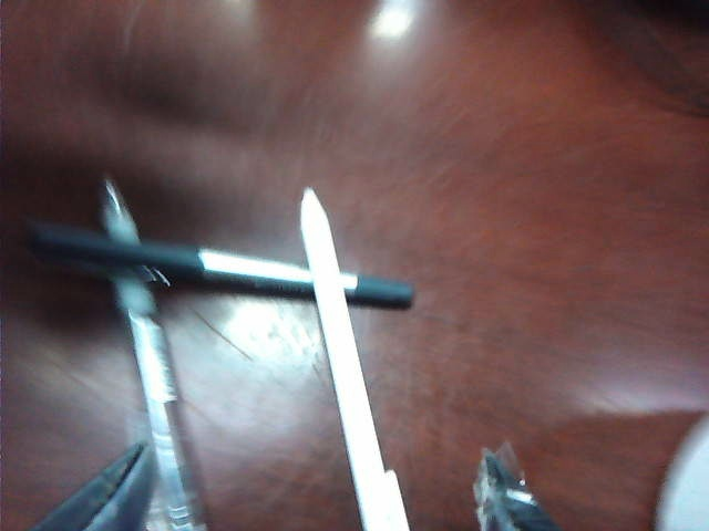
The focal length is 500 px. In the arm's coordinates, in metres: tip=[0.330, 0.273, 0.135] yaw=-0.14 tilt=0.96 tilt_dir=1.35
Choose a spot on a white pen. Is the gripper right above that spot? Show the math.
White pen: at (345, 354)
Spot straight below the gripper: (309, 469)
Gap right in the image ≈ 0.011 m
Gap up in the image ≈ 0.039 m
Image right, in the arm's axes = (cos(yaw), sin(yaw)) = (cos(-0.14), sin(-0.14)) = (0.990, -0.140)
Image up, in the arm's axes = (-sin(yaw), cos(yaw)) = (0.140, 0.990)
Move = gap right * image right + gap up * image up = 0.011 * (0.990, -0.140) + 0.039 * (0.140, 0.990) = (0.016, 0.037) m
Target = tip + move = (0.330, 0.273) + (0.016, 0.037) = (0.346, 0.310) m
Length of the move = sqrt(0.016^2 + 0.037^2) = 0.040 m
Lined up (within 0.02 m)? 0.040 >= 0.02, so no
